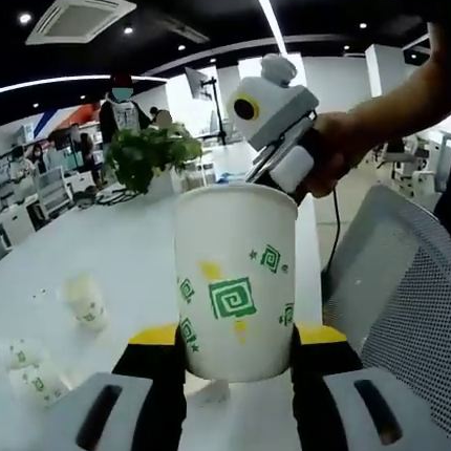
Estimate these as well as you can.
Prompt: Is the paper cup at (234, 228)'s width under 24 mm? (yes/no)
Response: no

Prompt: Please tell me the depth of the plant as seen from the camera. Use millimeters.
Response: about 672 mm

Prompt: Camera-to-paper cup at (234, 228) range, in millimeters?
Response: about 91 mm

